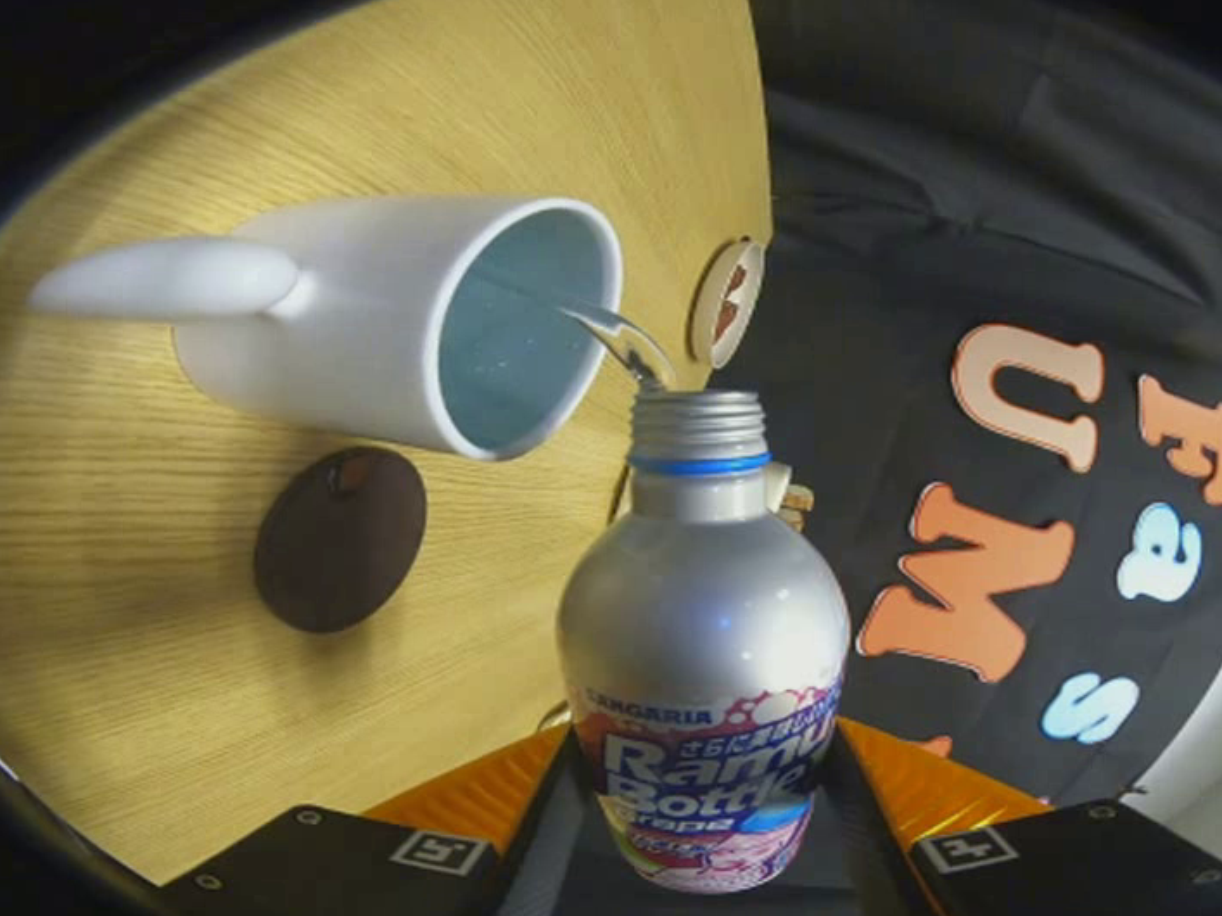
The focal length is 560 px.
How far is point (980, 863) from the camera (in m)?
0.062
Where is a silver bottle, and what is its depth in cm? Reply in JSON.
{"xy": [702, 628], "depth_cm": 10.2}
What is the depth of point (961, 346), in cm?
76.6
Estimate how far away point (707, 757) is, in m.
0.109
